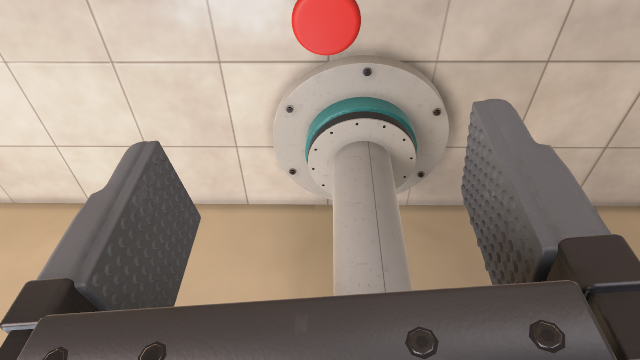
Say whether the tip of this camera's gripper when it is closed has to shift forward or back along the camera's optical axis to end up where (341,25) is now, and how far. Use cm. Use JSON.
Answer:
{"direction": "forward", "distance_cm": 7.1}

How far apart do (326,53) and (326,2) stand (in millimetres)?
27

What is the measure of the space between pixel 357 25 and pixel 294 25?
3.2 cm

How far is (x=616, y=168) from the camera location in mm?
1339

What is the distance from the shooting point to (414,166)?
1.16 m

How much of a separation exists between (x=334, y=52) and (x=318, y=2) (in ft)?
0.09

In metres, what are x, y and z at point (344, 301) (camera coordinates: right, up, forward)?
(0.004, -0.020, 0.066)

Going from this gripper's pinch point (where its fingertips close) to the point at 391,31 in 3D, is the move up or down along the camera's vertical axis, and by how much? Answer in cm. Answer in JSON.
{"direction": "up", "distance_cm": 38.1}

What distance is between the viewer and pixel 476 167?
0.11 m

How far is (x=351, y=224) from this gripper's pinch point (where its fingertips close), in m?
0.78

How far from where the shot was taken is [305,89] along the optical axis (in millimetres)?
1096

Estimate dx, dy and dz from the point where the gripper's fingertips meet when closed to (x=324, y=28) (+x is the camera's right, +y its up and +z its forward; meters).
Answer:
(0.003, 0.074, 0.072)

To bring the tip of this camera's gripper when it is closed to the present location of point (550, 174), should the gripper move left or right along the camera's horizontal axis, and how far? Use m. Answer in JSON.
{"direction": "right", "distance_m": 0.052}

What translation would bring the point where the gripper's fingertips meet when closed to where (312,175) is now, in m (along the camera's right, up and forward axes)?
(-0.022, 0.009, 1.062)

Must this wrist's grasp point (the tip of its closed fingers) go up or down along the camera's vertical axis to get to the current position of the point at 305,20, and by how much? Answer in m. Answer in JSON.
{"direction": "up", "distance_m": 0.077}

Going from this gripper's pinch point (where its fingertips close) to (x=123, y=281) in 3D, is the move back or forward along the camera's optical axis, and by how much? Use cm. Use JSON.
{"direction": "back", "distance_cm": 3.1}

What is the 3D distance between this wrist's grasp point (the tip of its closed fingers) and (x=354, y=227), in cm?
76.8

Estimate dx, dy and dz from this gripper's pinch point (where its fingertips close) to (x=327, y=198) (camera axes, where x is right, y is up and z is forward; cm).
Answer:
(2.7, -7.0, 126.7)

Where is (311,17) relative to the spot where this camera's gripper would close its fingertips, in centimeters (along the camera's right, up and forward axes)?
(-0.4, 7.8, 6.8)

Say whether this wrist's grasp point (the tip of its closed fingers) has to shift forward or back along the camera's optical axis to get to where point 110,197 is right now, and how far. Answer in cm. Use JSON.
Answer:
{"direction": "back", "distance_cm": 2.6}
